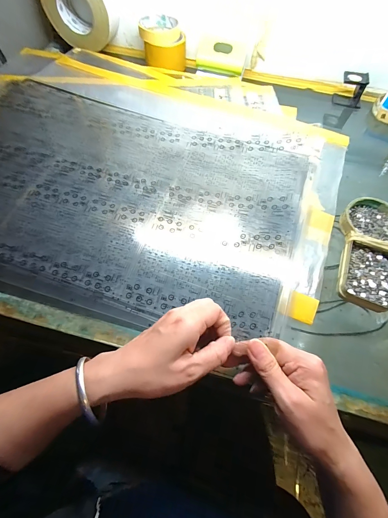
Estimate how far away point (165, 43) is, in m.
0.52
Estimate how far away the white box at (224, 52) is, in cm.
54.5
